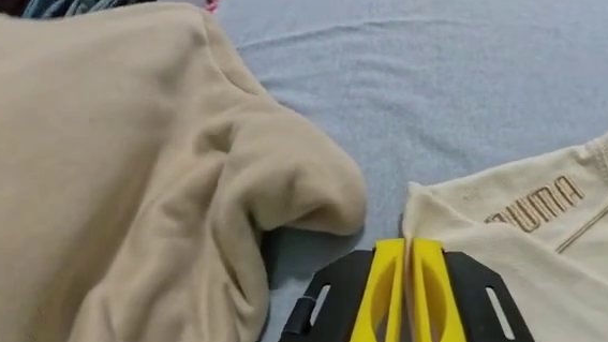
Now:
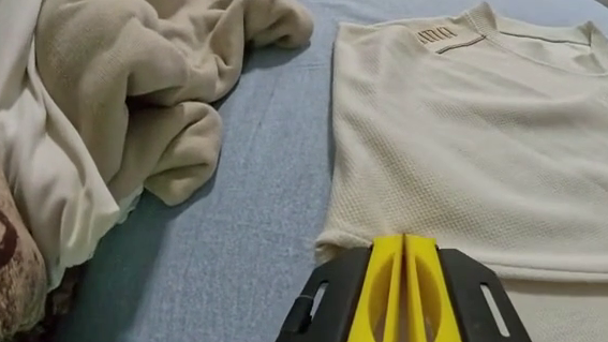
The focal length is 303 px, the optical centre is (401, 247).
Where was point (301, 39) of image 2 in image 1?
[350, 229]
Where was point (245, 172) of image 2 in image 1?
out of view
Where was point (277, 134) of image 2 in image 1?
out of view
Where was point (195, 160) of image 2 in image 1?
out of view
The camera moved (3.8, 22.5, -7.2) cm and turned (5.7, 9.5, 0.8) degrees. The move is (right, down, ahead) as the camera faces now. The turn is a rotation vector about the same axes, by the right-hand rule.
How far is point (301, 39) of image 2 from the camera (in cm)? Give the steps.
Match in image 1: (350, 229)
Lens distortion: too large to triangulate
Depth by eye ~ 26.3 cm
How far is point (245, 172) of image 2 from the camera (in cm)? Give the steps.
Match in image 1: out of view, so can't triangulate
Depth by eye ~ 20.5 cm
